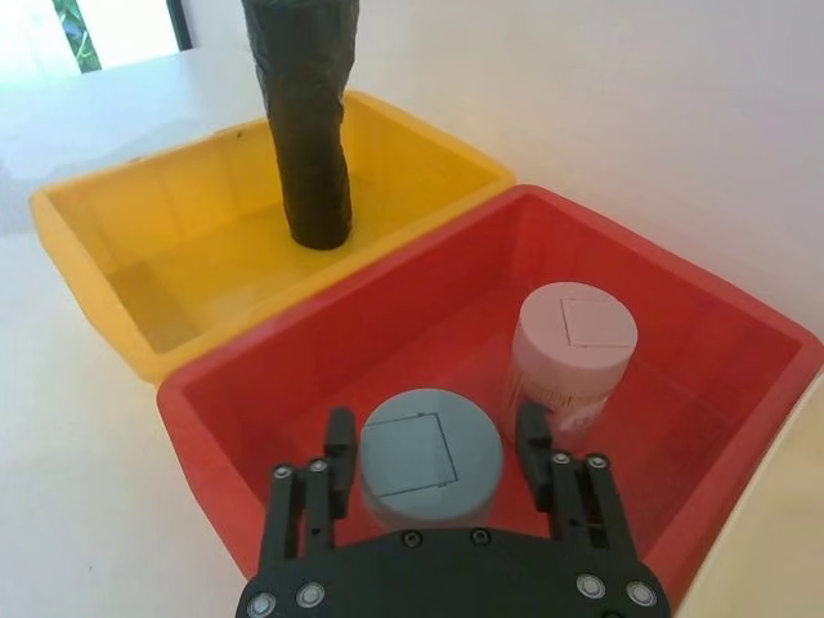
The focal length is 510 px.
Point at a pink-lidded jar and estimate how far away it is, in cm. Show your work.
Pixel: (573, 349)
Edges: (512, 356), (623, 375)
Size in pixels = √((623 − 512)² + (375 − 356)²) = 113 px
Real size ≈ 4.6 cm
Distance = focal length × real size / size in pixels = 510 × 4.6 / 113 = 20.8 cm
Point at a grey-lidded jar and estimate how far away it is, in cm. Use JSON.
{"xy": [428, 456], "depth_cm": 17.0}
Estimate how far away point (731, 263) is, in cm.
31.7
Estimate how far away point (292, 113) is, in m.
0.294
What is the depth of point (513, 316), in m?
0.328
